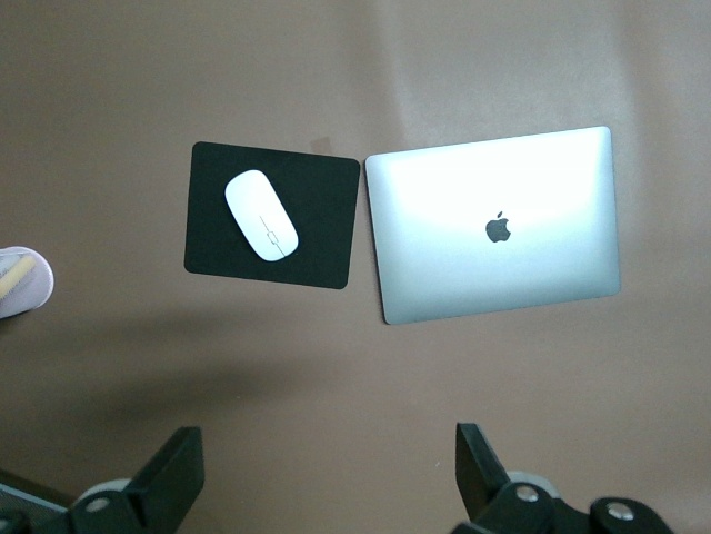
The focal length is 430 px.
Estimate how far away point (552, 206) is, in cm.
53.1
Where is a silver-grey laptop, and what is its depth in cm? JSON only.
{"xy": [497, 225], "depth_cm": 53.1}
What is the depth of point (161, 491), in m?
0.12
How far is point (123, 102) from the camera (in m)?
0.51
